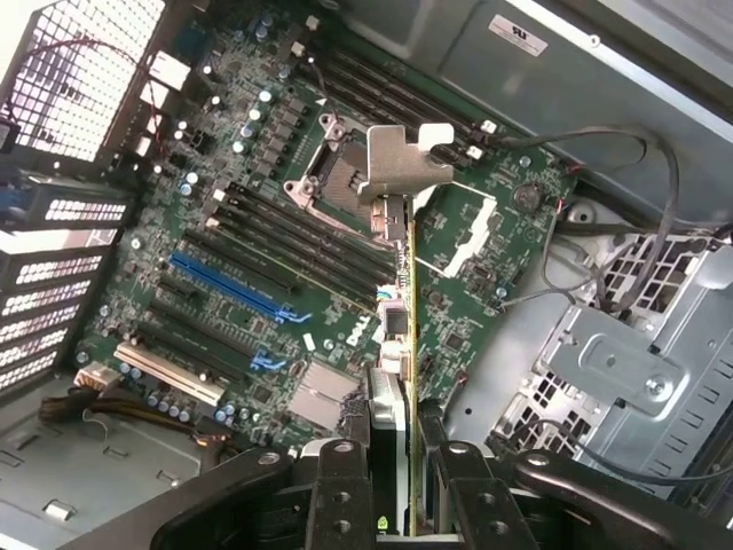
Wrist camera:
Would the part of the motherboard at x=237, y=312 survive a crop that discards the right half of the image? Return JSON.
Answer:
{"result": "yes"}
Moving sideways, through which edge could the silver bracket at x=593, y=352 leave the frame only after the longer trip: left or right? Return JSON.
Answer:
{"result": "left"}
